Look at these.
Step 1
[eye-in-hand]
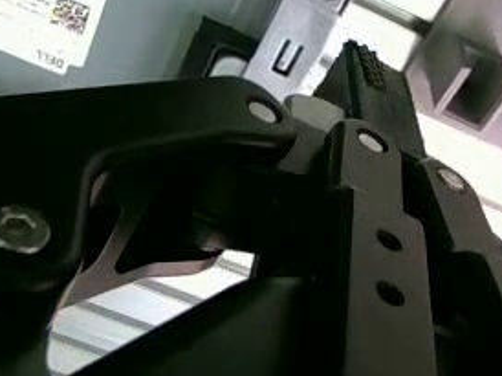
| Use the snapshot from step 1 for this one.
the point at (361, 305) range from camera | 8.2 cm. |
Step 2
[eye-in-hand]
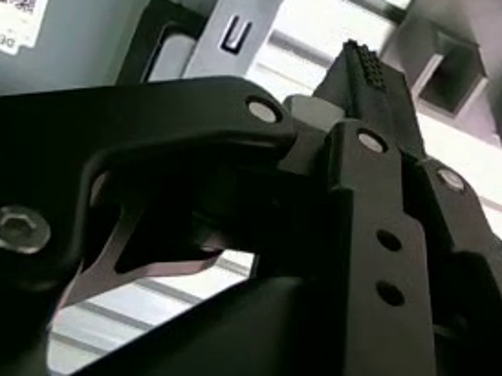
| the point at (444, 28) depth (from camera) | 36.4 cm. |
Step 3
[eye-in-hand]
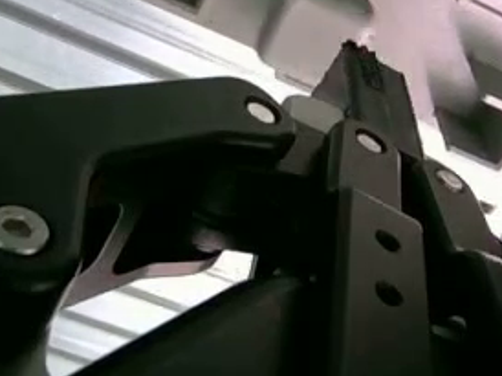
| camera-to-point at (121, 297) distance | 49.3 cm. |
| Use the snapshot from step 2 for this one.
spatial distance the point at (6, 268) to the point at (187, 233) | 4.9 cm. |
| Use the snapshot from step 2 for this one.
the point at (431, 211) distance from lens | 11.8 cm. |
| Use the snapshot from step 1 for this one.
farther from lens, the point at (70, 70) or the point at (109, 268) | The point at (70, 70). |
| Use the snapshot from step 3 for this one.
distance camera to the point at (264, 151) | 11.5 cm. |
